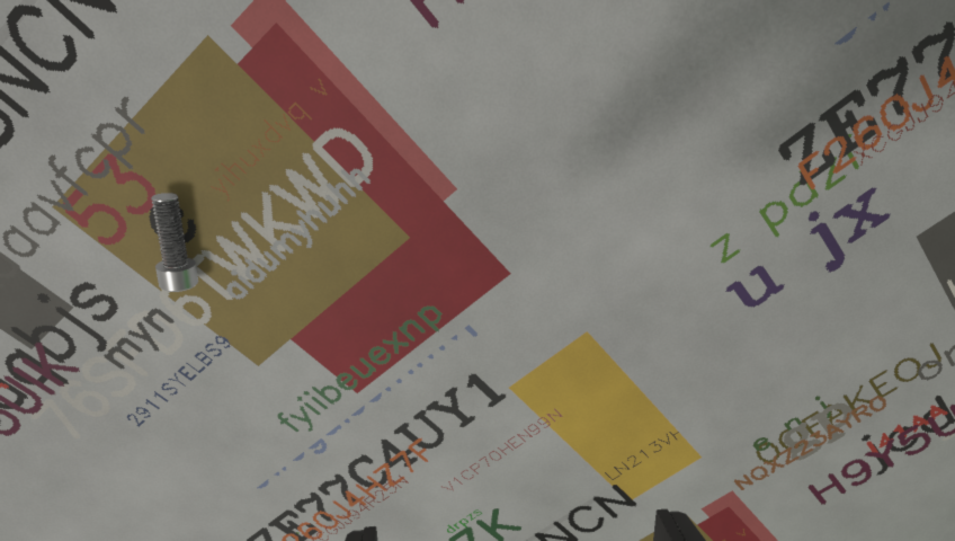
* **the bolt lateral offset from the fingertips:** left by 10 cm
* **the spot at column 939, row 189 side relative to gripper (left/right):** right
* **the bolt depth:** 19 cm
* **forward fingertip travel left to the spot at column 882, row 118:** 11 cm
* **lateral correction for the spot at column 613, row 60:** right by 4 cm
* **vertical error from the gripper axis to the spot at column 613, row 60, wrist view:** up by 8 cm
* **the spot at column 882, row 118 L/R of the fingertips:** right
